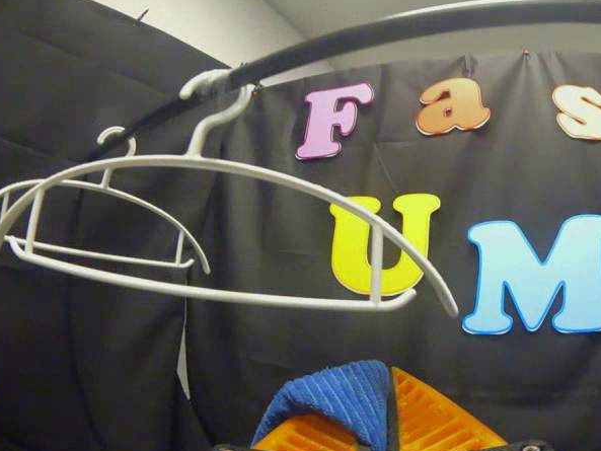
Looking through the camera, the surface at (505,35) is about one hundred sixty-three centimetres away.
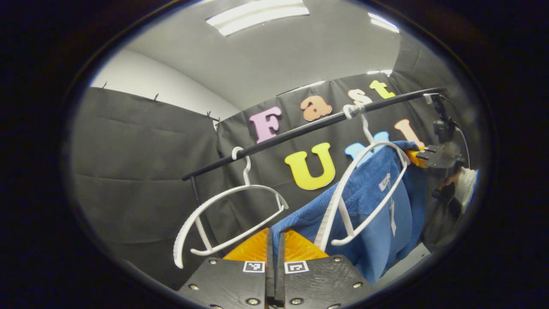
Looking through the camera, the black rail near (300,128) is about twenty-four centimetres away.
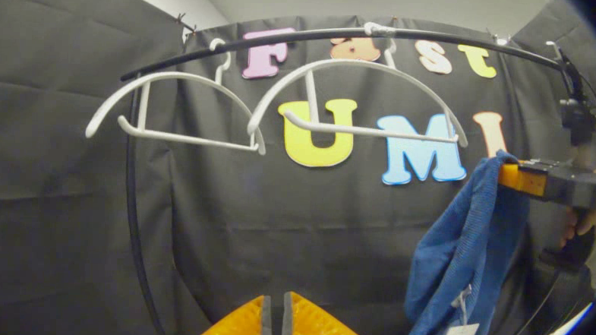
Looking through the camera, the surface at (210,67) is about one hundred three centimetres away.
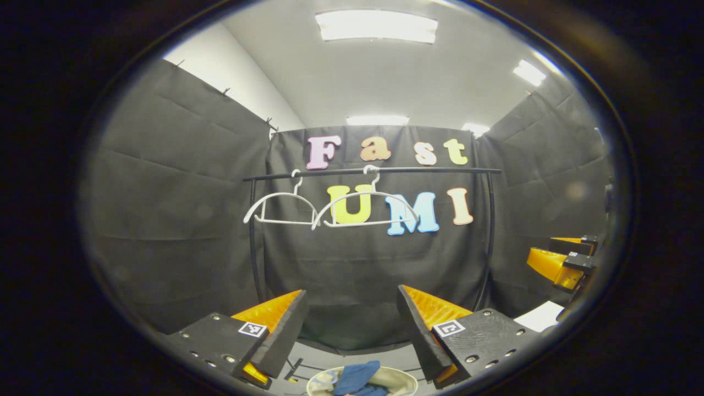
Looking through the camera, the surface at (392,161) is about one hundred twenty-four centimetres away.
